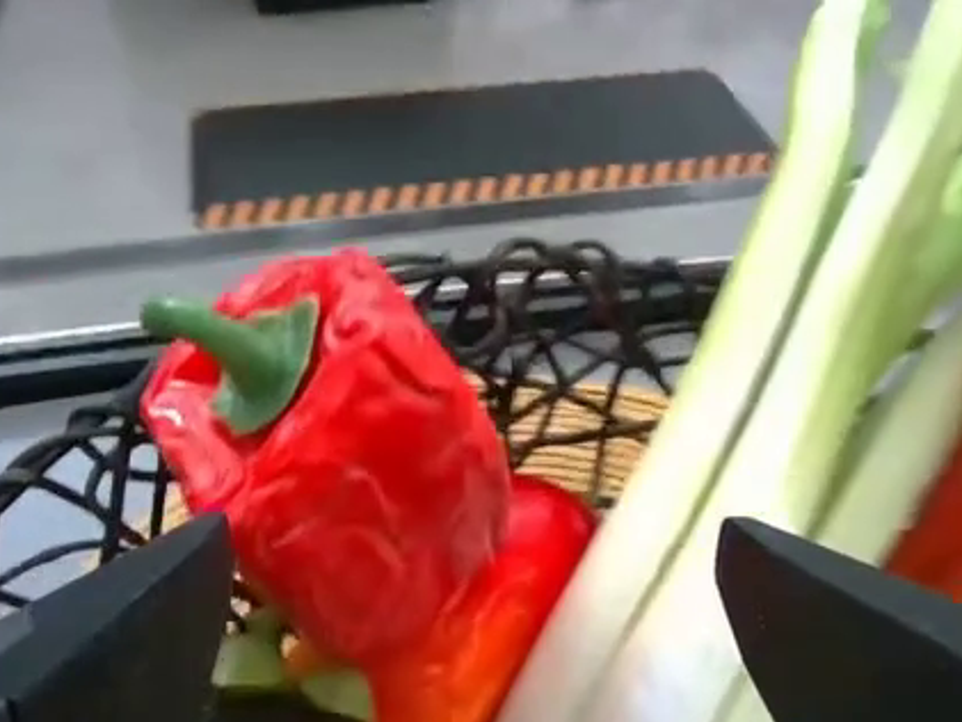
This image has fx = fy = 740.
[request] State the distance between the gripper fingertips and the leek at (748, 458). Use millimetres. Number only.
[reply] 84
